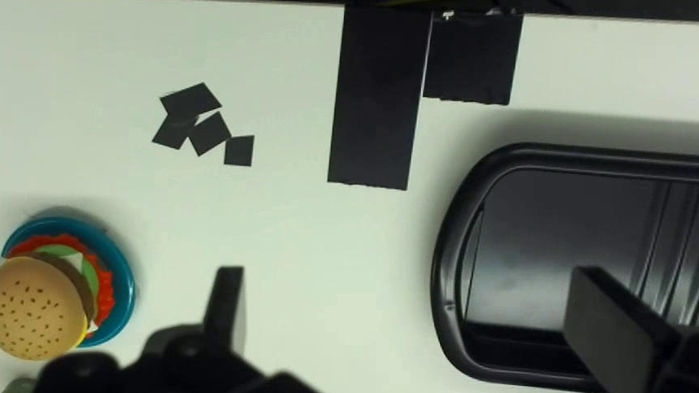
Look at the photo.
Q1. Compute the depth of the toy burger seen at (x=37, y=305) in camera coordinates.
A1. Approximately 0.339m.

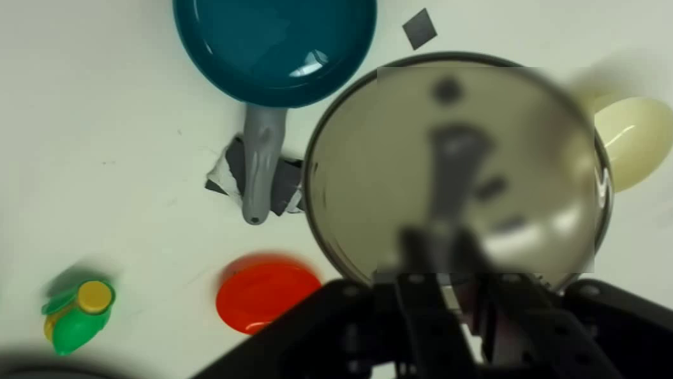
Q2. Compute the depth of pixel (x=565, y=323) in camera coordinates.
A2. Approximately 0.097m.

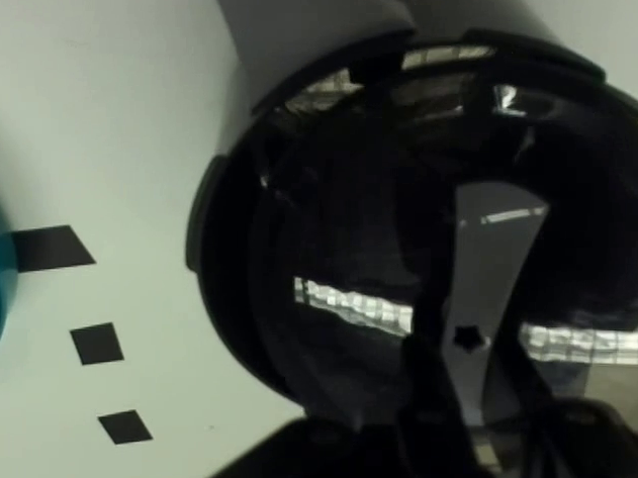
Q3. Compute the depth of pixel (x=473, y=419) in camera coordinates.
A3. Approximately 0.160m.

